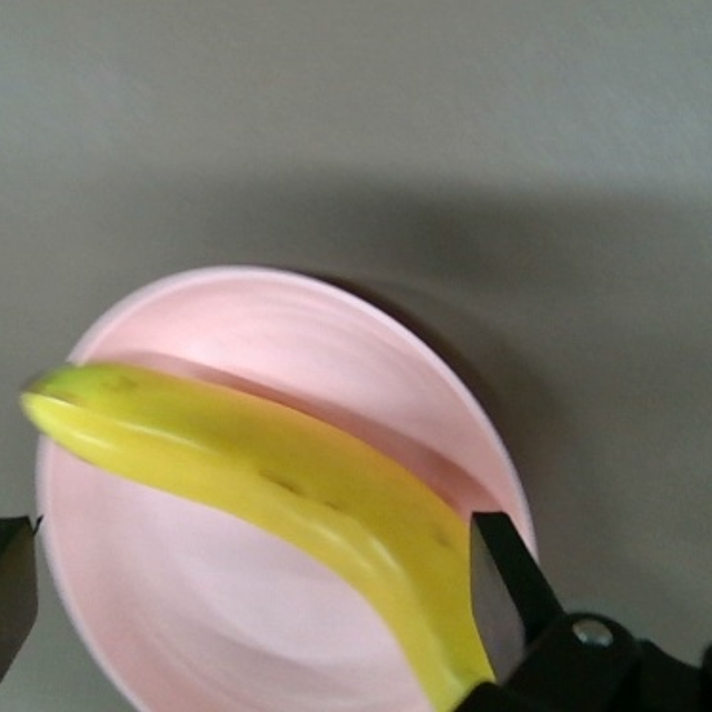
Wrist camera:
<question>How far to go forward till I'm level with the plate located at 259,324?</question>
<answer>About 116mm along the axis.</answer>
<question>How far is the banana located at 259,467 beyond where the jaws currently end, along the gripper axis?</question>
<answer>90mm more.</answer>
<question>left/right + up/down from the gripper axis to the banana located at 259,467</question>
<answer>The gripper should go 3mm to the left and 24mm down.</answer>
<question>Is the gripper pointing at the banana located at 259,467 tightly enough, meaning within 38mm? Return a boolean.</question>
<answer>true</answer>
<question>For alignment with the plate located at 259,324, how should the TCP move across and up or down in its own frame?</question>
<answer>In the gripper's frame, pointing the fingers straight at the plate located at 259,324 calls for a shift of 4mm to the left and 22mm up.</answer>
